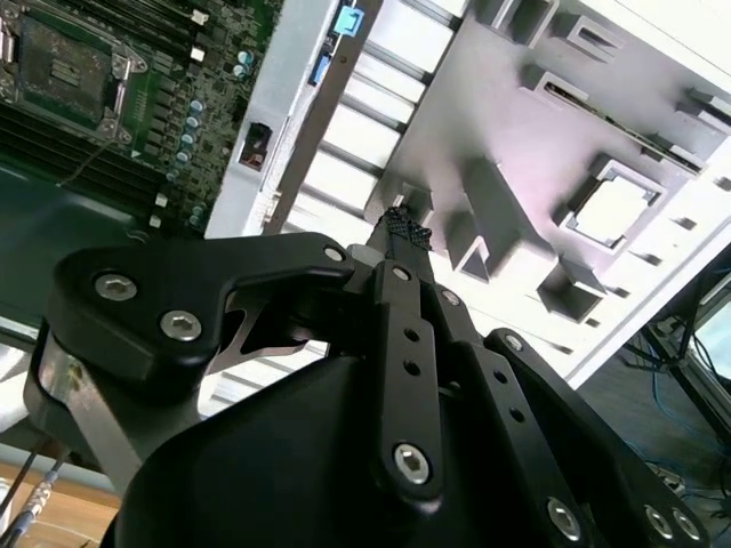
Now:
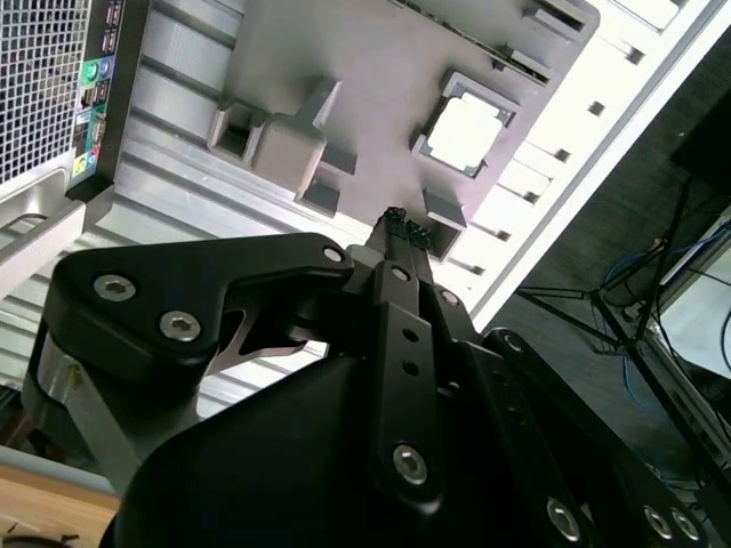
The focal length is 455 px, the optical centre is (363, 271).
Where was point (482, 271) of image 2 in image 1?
[598, 324]
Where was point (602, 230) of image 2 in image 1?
hidden
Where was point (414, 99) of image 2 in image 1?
[563, 179]
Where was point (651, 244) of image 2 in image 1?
hidden
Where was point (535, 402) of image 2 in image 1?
on the gripper
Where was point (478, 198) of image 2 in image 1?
[608, 263]
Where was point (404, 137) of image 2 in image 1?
[550, 212]
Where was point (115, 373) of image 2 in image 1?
on the gripper
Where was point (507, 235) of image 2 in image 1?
[626, 293]
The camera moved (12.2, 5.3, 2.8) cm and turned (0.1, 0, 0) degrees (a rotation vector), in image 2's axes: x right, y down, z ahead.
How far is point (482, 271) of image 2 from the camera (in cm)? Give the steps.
In image 1: (598, 324)
Lens distortion: small
Corrected for the turn = (598, 324) rotated by (-0.1, 0, 0) degrees = (598, 325)
Parallax in x = 598 - 482 = 116 px
Pixels from centre = 598 - 363 = 235 px
Depth = (focal length · move right - pixels from centre · move ahead) / parallax = (455 · 12.2 - 235 · 2.8) / 116 = (5551 - 658) / 116 = 4893 / 116 = 42.2 cm
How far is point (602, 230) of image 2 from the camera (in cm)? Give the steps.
In image 1: hidden, so can't triangulate
Estimated depth ≈ 130.4 cm
